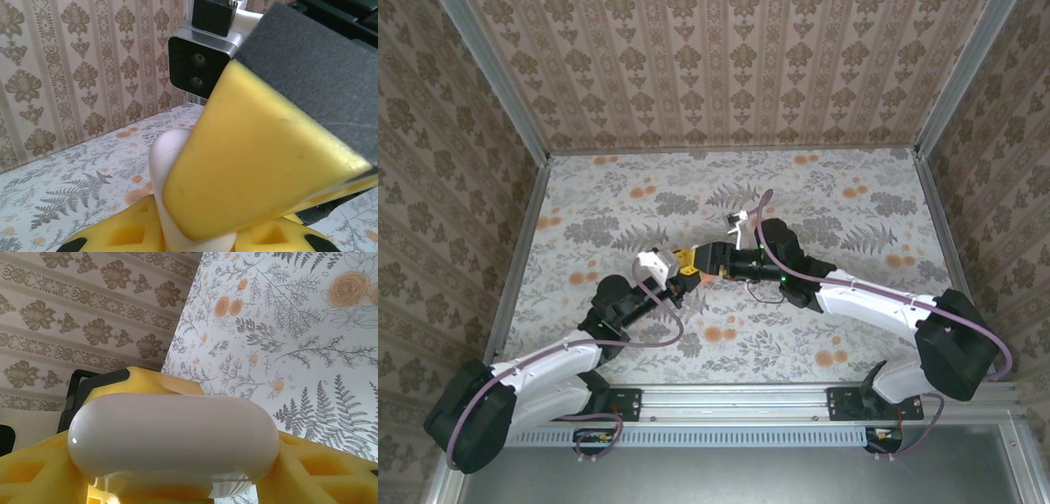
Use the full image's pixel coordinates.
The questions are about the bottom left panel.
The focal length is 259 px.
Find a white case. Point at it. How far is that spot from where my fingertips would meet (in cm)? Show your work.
Where the fingertips would meet: at (171, 443), depth ≈ 9.3 cm
White case: at (173, 441), depth ≈ 6.4 cm
Ahead = object depth - fingertip depth = 6.4 - 9.3 = -2.9 cm
Right of the fingertips ≈ 0.0 cm
Down from the fingertips ≈ -1.2 cm
Total distance = √(ahead² + right² + down²) = √((-2.9)² + 0.0² + (-1.2)²) = 3.1 cm
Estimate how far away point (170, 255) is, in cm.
63.2
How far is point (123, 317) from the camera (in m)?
0.632
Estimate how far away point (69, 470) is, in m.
0.072
